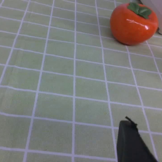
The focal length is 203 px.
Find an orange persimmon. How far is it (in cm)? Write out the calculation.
Pixel: (133, 23)
Edge pixels: (110, 28), (157, 18)
Apparent size = sqrt((157 - 110)^2 + (28 - 18)^2) = 48 px
Actual size ≈ 8.3 cm
Depth = focal length * actual size / apparent size = 203 * 8.3 / 48 = 35.1 cm
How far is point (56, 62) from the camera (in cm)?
30.7
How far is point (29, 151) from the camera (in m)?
0.207
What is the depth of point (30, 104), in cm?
24.7
